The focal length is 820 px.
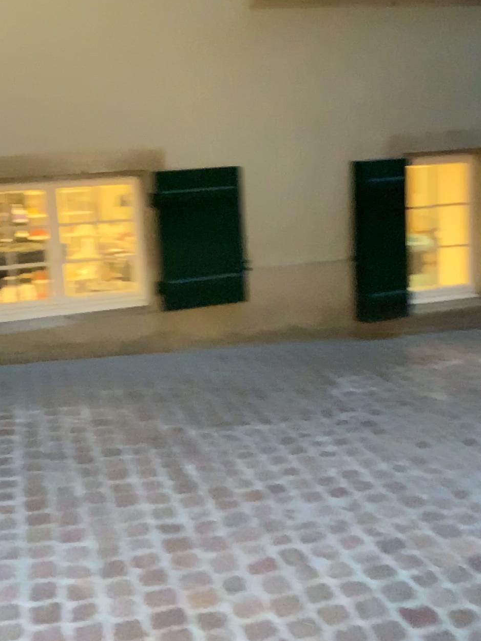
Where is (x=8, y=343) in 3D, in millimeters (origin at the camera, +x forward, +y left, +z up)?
(4737, 1312, -124)

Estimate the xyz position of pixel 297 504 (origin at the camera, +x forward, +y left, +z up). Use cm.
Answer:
(297, -20, -65)

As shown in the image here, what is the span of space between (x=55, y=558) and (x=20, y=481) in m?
0.60

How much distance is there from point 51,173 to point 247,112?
3.99ft

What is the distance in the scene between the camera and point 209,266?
4.93m

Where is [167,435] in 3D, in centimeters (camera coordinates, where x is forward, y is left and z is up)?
(362, 32, -49)

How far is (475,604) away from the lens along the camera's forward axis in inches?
93.4

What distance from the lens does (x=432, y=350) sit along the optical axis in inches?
194

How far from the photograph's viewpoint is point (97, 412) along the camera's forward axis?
153 inches

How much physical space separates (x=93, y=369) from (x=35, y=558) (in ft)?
6.32

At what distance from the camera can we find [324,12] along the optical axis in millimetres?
4844

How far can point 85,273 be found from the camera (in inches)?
197

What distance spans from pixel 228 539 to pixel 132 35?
3.01 m

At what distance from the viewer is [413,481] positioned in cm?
315

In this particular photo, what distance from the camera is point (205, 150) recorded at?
191 inches

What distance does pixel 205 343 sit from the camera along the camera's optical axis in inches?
196
